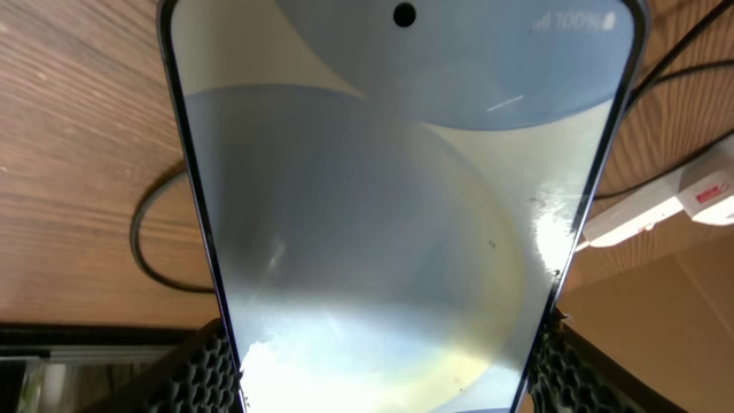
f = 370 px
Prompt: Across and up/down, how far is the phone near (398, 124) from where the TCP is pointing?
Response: Right: 1 cm; up: 6 cm.

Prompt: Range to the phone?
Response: 6 cm.

